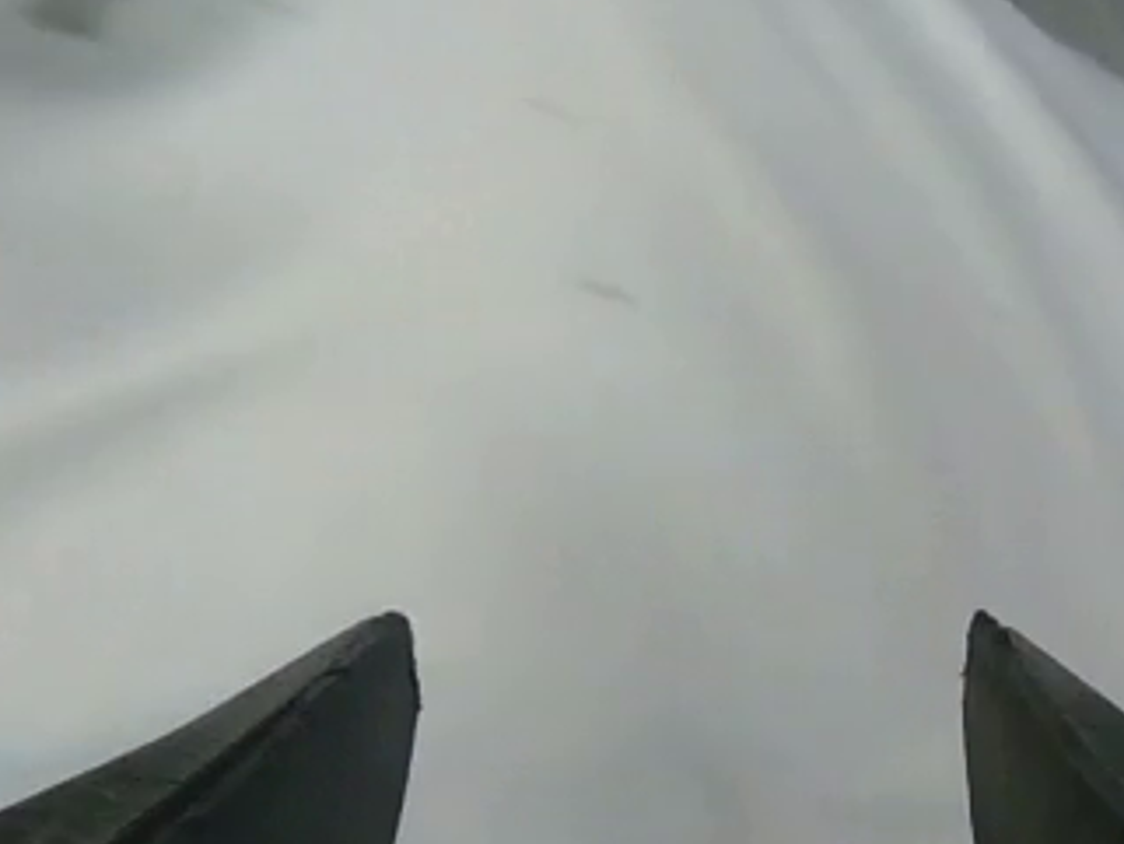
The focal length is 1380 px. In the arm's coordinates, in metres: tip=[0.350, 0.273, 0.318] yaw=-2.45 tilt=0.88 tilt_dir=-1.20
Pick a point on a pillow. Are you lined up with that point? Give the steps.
Pillow: pixel (442, 183)
Where the gripper would land if lowered straight down: (483, 547)
Offset right in the image: about -0.006 m
Offset up in the image: about 0.068 m
Image right, in the arm's axes = (cos(yaw), sin(yaw)) = (cos(-2.45), sin(-2.45)) = (-0.770, -0.638)
Image up, in the arm's axes = (-sin(yaw), cos(yaw)) = (0.638, -0.770)
Move = offset right * image right + offset up * image up = -0.006 * (-0.770, -0.638) + 0.068 * (0.638, -0.770) = (0.048, -0.049) m
New position = tip + move = (0.350, 0.273) + (0.048, -0.049) = (0.398, 0.224) m
Length of the move = sqrt(0.048^2 + (-0.049)^2) = 0.069 m
Lined up (within 0.02 m)? 0.069 >= 0.02, so no
